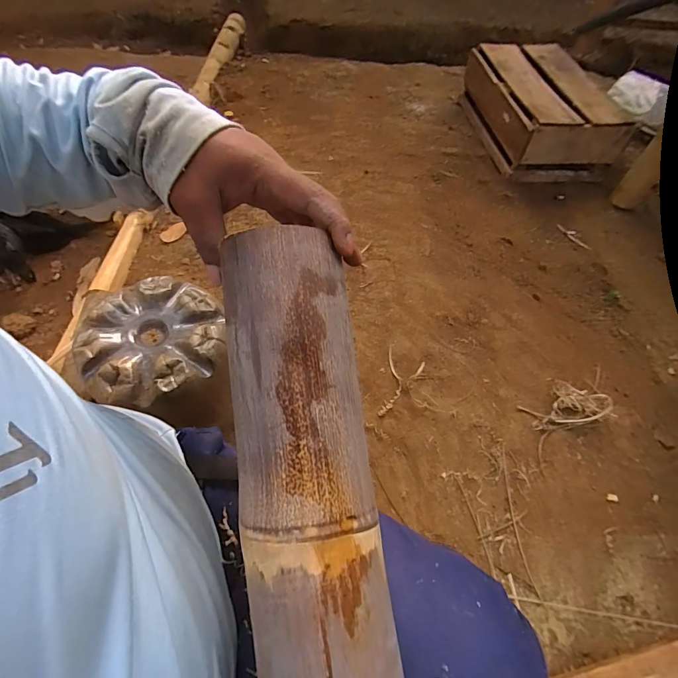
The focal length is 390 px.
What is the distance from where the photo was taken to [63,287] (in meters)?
1.113

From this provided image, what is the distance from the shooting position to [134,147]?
0.812ft

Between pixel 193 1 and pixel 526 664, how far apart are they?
105.86 inches

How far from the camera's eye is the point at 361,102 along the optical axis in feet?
4.978

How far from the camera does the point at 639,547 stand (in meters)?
0.734

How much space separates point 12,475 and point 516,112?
4.878 ft

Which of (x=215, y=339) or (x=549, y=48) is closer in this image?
(x=215, y=339)

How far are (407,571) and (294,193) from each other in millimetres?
285

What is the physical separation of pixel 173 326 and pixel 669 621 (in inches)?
38.88

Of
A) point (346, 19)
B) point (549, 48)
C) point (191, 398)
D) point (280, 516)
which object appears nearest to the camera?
point (280, 516)

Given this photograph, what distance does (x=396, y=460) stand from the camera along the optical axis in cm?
79.1

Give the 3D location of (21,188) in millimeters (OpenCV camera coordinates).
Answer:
(-226, -107, 275)

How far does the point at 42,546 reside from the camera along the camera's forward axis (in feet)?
0.469

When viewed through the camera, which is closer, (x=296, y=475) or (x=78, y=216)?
(x=296, y=475)

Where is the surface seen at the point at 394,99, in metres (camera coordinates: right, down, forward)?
(0.225, -0.961, 1.550)

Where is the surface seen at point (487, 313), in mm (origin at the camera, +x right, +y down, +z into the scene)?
(375, -64, 974)

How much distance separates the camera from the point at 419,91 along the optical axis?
5.253ft

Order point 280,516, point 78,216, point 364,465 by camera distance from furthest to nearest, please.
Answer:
point 78,216, point 364,465, point 280,516

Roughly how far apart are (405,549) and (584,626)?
0.608 m

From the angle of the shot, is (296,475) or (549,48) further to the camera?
(549,48)

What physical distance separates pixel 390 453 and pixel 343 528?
615 mm

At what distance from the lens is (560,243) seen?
3.822 feet

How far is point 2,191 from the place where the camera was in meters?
0.274
